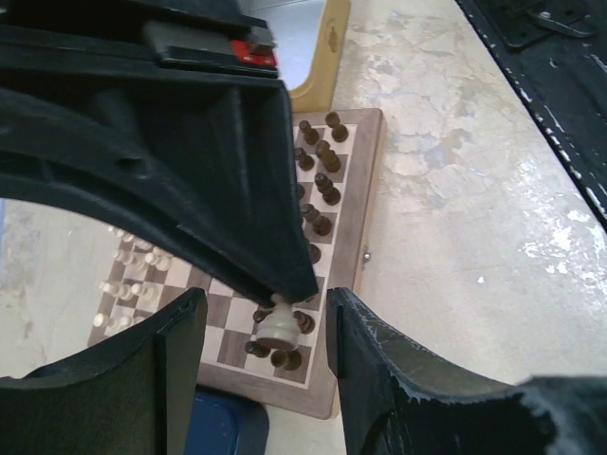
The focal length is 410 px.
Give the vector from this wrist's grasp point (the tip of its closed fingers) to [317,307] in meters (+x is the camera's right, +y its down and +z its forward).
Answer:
(0.024, 0.043, 0.209)

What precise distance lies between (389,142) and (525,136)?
0.399 feet

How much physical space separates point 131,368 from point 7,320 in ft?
1.98

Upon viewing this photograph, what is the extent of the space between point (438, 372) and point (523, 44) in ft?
1.34

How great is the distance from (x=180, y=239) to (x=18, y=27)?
0.07 m

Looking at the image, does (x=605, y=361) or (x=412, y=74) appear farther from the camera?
(x=412, y=74)

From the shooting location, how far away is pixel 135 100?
114 millimetres

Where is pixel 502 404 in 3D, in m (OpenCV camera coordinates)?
(0.019, 0.017, 0.039)

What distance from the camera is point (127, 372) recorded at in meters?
0.07

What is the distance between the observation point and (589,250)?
0.32 m

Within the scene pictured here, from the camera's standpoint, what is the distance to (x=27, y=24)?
100mm

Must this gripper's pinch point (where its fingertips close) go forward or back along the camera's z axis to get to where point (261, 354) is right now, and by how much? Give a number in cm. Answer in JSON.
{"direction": "forward", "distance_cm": 19.2}

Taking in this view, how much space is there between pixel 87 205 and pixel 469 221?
1.037 feet

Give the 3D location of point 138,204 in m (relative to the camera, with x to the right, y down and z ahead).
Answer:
(-0.052, -0.007, 0.126)

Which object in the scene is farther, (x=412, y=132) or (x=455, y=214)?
(x=412, y=132)

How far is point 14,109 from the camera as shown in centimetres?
8.5

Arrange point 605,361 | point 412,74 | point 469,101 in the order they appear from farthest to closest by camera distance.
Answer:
1. point 412,74
2. point 469,101
3. point 605,361

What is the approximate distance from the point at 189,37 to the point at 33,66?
0.05 metres

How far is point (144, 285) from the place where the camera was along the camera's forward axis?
1.429 feet

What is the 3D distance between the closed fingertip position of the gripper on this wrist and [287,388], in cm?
22.2

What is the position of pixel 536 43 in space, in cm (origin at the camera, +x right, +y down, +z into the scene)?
(21.8, -17.3, 38.6)

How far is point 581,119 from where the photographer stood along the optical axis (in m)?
0.35

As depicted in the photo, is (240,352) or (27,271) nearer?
(240,352)

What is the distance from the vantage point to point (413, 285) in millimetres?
357

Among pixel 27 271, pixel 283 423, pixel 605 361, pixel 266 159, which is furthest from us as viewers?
pixel 27 271

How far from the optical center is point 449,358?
0.33m

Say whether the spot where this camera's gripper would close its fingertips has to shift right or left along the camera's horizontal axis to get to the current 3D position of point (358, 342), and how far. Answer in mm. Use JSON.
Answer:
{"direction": "right", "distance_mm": 25}
